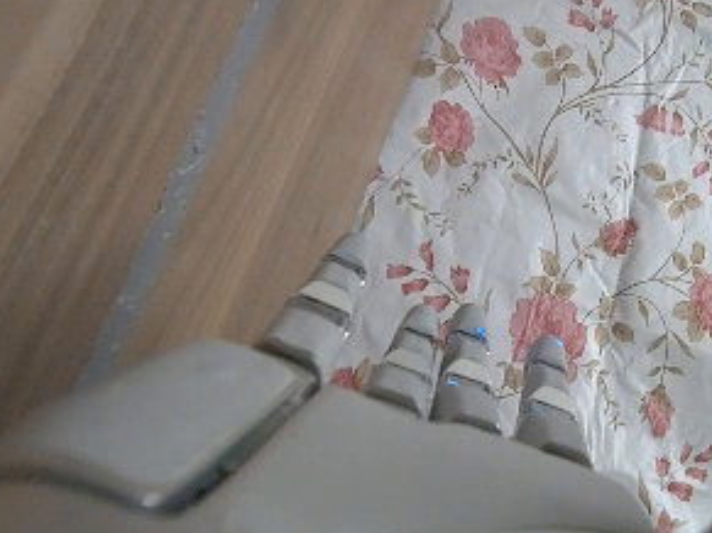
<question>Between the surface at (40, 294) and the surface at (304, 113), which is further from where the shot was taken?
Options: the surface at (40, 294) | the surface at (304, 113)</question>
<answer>the surface at (304, 113)</answer>
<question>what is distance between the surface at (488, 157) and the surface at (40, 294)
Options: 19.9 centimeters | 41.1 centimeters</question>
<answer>41.1 centimeters</answer>
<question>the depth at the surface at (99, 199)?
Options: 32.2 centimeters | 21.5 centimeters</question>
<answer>21.5 centimeters</answer>
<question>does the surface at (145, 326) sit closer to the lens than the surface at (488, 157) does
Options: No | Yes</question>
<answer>Yes</answer>
